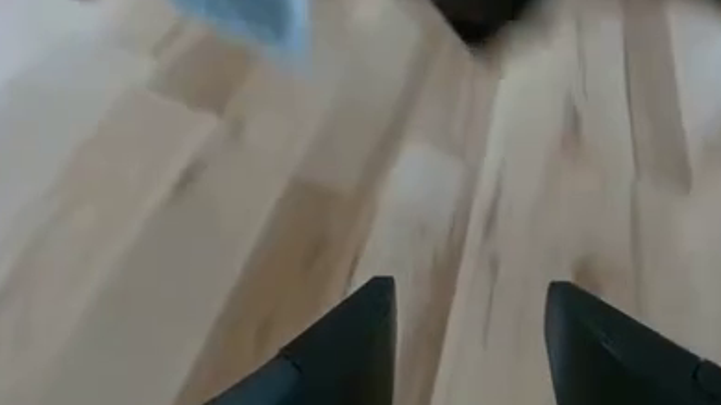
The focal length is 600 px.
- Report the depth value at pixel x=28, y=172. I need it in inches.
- 10.3 in
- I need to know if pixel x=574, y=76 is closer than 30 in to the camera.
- Yes
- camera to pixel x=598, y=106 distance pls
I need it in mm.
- 380 mm
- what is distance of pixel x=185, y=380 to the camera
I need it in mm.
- 219 mm
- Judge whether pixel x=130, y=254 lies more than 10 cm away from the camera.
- Yes
